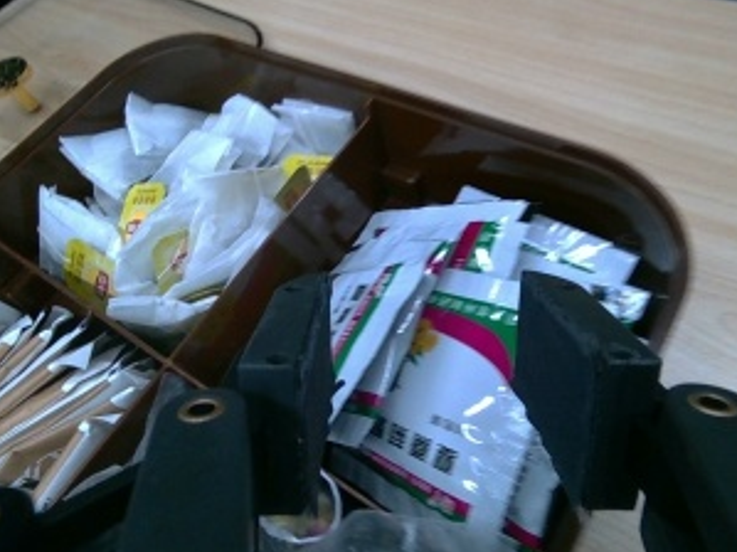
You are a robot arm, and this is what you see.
Pick the farther one: point (x=348, y=292) or point (x=48, y=43).
It's point (x=48, y=43).
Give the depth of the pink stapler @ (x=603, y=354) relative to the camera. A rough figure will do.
I can't answer that: there isn't a pink stapler in the photo.
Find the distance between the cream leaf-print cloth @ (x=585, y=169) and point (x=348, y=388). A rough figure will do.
I don't see any cream leaf-print cloth in this image.
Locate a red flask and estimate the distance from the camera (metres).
There isn't a red flask in this view.
The green-and-white sachets @ (x=439, y=388): more than 0.1m from the lens or not?
Yes.
